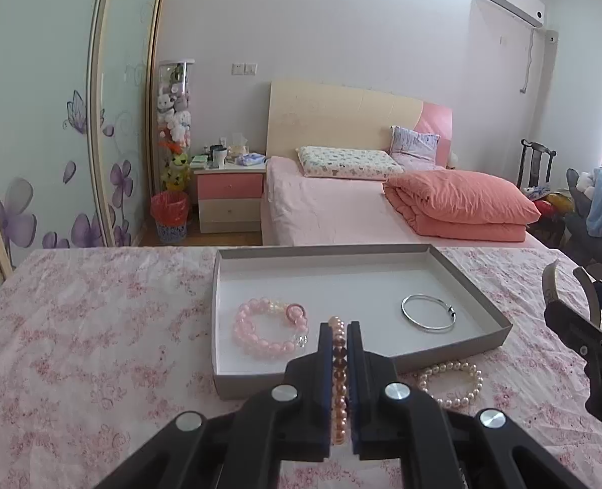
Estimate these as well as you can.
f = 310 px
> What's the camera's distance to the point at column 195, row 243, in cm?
I'd say 194.7cm.
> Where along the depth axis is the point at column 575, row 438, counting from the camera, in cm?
Approximately 17.1cm.
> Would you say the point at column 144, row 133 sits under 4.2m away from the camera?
Yep.
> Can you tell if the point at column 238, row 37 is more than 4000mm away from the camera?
Nope.
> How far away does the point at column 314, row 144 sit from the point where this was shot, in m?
About 2.174m.
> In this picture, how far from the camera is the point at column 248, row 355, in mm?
The depth is 290mm.
